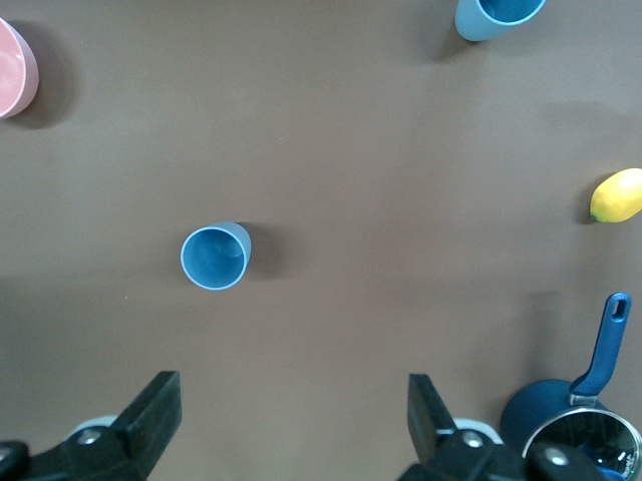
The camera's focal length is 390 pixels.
Distance from the claw tips to the cup at (215,253) is estimated at 414 mm.
